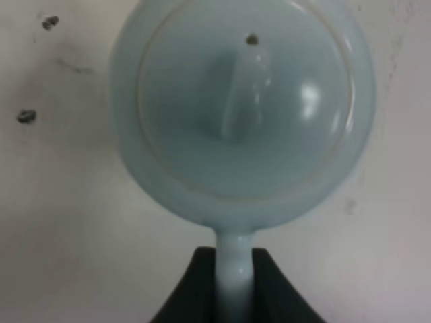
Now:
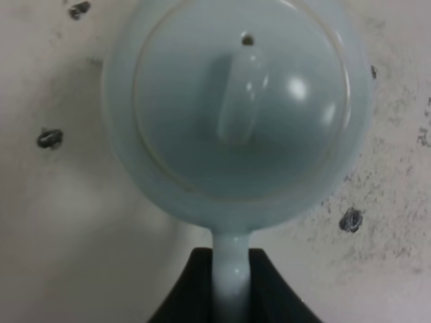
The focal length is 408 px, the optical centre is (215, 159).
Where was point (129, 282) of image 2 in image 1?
[87, 235]
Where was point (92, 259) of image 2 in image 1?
[60, 219]
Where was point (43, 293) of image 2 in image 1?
[24, 242]
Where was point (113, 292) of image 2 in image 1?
[75, 242]
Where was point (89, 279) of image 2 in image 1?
[58, 233]
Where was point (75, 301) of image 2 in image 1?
[48, 248]
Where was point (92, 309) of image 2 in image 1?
[60, 254]
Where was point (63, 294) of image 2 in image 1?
[39, 243]
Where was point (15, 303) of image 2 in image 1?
[3, 249]
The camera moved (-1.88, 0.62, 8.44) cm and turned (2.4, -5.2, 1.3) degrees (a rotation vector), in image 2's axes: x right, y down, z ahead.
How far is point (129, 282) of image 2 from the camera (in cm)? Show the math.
Same point in image 1: (87, 235)
Lens distortion: small
With the camera's turn undone = (87, 235) rotated by (-2.4, 5.2, -1.3) degrees = (128, 253)
Parallax in y = 253 − 282 = -29 px
Pixels from centre = 253 − 159 = 94 px
Depth = (focal length × move down − pixels from centre × move ahead) ÷ parallax = (408 × 0.62 − 94 × 8.44) ÷ (-29) = (252.96 − 793.36) ÷ (-29) = -540.4 ÷ (-29) = 18.6 cm
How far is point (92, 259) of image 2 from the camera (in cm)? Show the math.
Same point in image 1: (60, 219)
Lens distortion: small
With the camera's turn undone = (60, 219) rotated by (-2.4, 5.2, -1.3) degrees = (102, 238)
Parallax in y = 238 − 259 = -21 px
Pixels from centre = 238 − 159 = 79 px
Depth = (focal length × move down − pixels from centre × move ahead) ÷ parallax = (408 × 0.62 − 79 × 8.44) ÷ (-21) = (252.96 − 666.76) ÷ (-21) = -413.8 ÷ (-21) = 19.7 cm
